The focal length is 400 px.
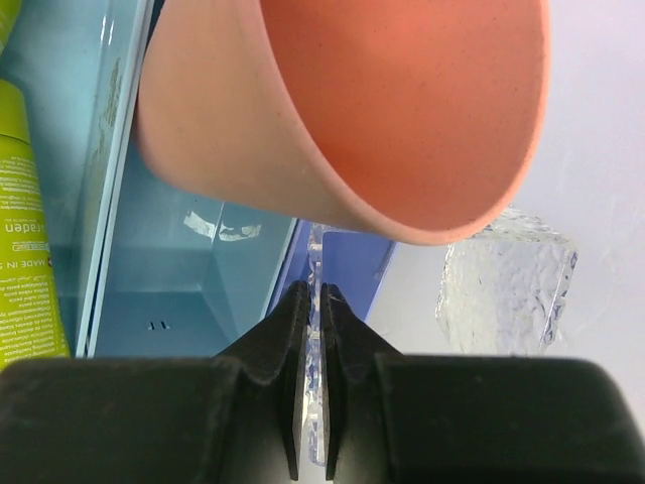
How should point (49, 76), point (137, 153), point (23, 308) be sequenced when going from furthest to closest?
point (137, 153), point (49, 76), point (23, 308)

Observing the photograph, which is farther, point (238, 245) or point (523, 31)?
point (238, 245)

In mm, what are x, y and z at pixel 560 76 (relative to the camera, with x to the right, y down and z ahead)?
(154, -105, 252)

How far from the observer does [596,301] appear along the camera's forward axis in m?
0.23

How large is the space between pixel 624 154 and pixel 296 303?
8.75 inches

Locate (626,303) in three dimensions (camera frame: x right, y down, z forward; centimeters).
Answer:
(17.4, 3.5, 22.3)

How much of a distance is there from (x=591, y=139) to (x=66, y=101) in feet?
0.92

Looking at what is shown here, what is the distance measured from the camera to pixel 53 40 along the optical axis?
6.08 inches

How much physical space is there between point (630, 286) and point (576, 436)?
0.815 feet

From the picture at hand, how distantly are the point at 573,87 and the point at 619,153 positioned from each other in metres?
0.05

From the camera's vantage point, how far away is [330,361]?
0.252 feet

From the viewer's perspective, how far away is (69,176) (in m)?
0.18

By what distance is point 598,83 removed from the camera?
0.774 feet

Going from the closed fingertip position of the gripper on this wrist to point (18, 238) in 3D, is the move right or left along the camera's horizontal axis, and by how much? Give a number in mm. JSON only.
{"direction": "left", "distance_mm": 102}

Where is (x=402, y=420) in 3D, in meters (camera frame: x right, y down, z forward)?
(0.006, 0.014, 0.030)

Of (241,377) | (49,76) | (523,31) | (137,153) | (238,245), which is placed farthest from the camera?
(238,245)

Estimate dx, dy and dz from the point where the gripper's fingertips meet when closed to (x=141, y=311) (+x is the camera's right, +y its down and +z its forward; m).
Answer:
(-0.092, 0.019, 0.060)

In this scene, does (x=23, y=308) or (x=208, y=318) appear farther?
(x=208, y=318)

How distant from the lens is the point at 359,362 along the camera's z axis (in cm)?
7.4

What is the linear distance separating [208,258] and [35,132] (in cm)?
10.5

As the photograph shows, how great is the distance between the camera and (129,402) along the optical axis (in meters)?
0.03

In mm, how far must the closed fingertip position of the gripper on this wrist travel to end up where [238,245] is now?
76

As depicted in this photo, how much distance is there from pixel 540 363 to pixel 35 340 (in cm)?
15.9

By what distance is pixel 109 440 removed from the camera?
29 millimetres

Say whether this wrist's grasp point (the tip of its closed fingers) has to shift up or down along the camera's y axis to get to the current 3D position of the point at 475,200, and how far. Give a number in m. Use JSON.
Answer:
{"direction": "up", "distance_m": 0.028}

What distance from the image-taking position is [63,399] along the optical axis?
0.03 m
